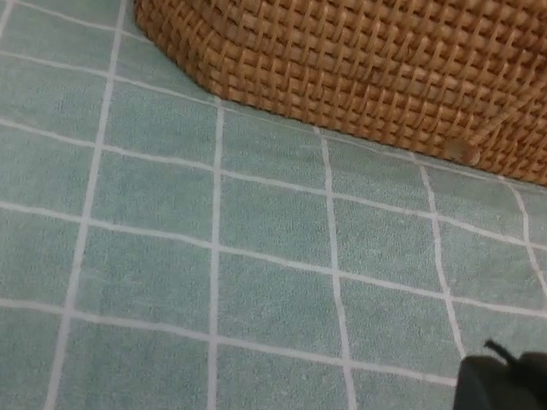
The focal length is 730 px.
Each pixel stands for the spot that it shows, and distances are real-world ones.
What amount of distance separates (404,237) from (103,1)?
18.8 cm

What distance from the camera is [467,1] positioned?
0.297m

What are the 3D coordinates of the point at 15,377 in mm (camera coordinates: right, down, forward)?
(-75, 50, 208)

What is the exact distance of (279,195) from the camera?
31.2cm

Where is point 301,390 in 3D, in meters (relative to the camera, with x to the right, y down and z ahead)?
(0.009, 0.062, 0.244)

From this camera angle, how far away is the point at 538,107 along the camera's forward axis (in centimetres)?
33.8

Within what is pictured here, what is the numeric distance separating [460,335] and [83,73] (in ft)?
0.631

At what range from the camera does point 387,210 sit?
331mm

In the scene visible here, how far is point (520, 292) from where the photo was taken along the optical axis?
0.326m

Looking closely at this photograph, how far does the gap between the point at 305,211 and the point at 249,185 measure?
26mm

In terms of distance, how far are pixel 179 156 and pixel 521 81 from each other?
5.96 inches

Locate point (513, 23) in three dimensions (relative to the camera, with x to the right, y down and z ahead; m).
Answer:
(0.095, -0.073, 0.305)

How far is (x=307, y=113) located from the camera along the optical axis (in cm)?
34.6

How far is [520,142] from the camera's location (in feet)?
1.177

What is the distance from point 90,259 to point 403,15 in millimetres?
160

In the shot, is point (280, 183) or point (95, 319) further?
point (280, 183)

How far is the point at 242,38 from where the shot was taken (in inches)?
12.32

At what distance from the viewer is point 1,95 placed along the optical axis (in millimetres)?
290

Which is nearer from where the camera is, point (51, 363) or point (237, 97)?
point (51, 363)

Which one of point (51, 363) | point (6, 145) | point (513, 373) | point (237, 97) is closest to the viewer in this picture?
point (513, 373)

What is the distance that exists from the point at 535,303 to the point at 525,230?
1.89 inches

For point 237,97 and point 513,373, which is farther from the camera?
point 237,97

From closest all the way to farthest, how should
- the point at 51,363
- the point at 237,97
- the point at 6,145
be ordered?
the point at 51,363 → the point at 6,145 → the point at 237,97
